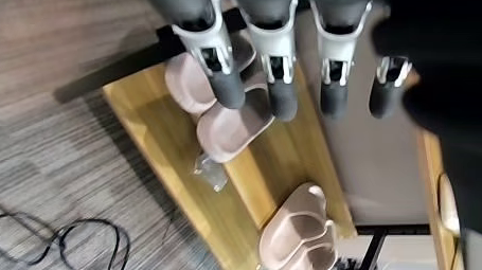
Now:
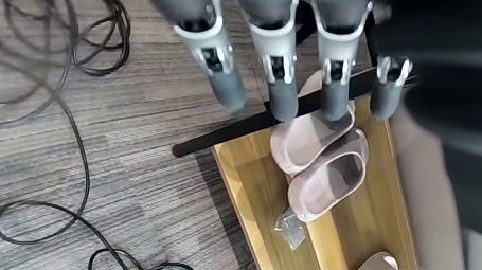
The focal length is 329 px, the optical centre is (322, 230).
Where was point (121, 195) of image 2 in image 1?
[6, 153]
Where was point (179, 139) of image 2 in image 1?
[60, 82]
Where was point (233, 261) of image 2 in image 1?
[156, 209]
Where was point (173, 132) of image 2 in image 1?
[50, 75]
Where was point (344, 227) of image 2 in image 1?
[266, 162]
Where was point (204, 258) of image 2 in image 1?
[123, 210]
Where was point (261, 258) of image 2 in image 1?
[185, 203]
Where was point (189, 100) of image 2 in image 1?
[61, 31]
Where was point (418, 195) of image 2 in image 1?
[335, 121]
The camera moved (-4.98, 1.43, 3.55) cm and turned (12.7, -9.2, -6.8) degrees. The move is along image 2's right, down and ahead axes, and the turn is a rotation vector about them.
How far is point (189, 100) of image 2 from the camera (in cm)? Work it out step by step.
In image 1: (61, 31)
Lens distortion: small
Corrected for the turn = (61, 31) rotated by (-12.7, 9.2, 6.8) degrees = (174, 113)
Disparity in x = 174 − 189 = -15 px
Pixels from centre = 174 − 322 = -148 px
Depth = (focal length × move right − pixels from centre × move ahead) / disparity = (329 × (-4.98) − (-148) × 3.55) / (-15) = (-1638.42 − (-525.4)) / (-15) = -1113.02 / (-15) = 74.2 cm
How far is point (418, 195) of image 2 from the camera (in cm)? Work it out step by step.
In image 1: (335, 121)
Lens distortion: small
Corrected for the turn = (335, 121) rotated by (-12.7, 9.2, 6.8) degrees = (395, 201)
Disparity in x = 395 − 418 = -23 px
Pixels from centre = 395 − 322 = 73 px
Depth = (focal length × move right − pixels from centre × move ahead) / disparity = (329 × (-4.98) − 73 × 3.55) / (-23) = (-1638.42 − 259.15) / (-23) = -1897.57 / (-23) = 82.5 cm
